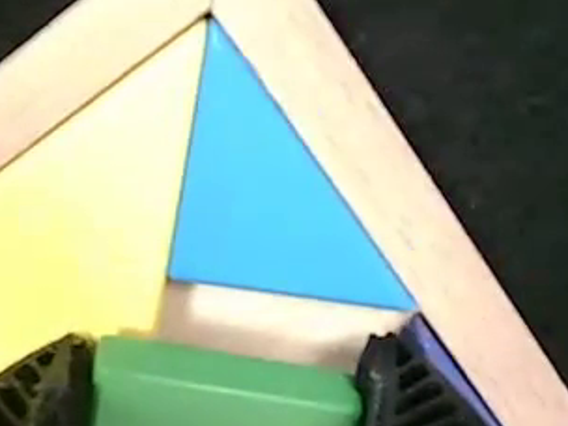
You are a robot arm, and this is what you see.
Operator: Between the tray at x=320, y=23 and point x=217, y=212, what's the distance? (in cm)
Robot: 2.9 cm.
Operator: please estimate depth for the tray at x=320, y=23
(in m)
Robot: 0.113 m.
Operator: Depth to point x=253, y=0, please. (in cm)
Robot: 11.1 cm.
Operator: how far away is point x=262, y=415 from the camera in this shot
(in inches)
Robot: 4.7 in.
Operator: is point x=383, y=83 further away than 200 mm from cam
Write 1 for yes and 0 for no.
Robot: 0
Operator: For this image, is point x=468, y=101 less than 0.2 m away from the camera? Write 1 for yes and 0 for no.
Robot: 1
